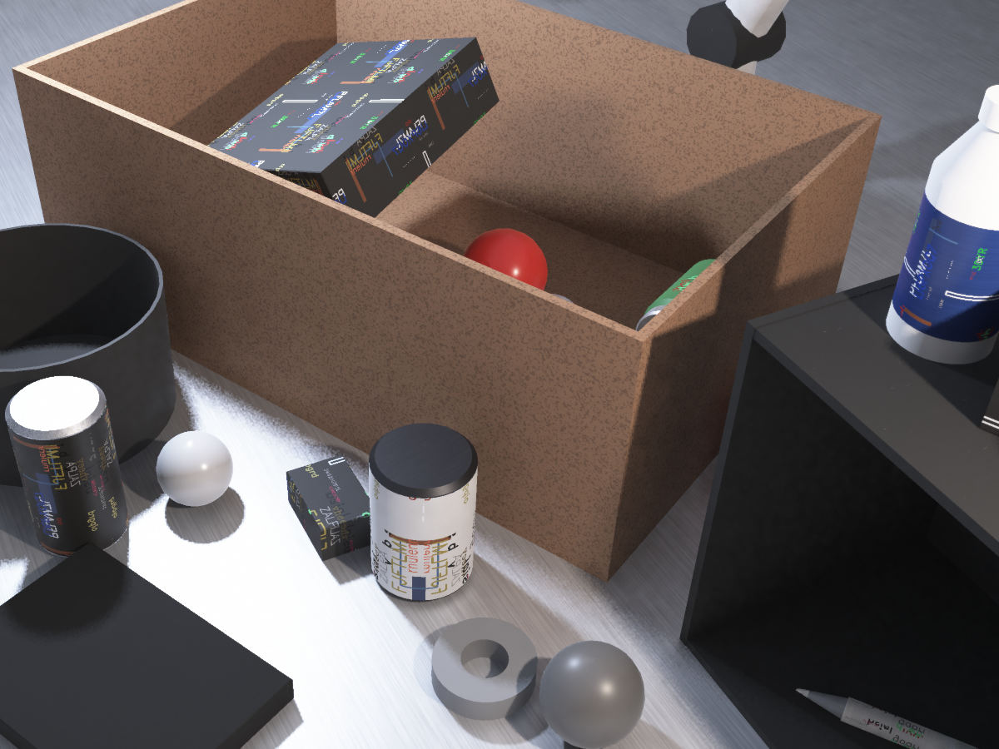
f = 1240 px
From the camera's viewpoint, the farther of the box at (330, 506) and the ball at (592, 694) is the box.
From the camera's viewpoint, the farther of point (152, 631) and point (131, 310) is point (131, 310).
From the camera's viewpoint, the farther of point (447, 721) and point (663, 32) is point (663, 32).
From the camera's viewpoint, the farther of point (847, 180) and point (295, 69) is point (295, 69).
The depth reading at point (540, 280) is 41.4 in.
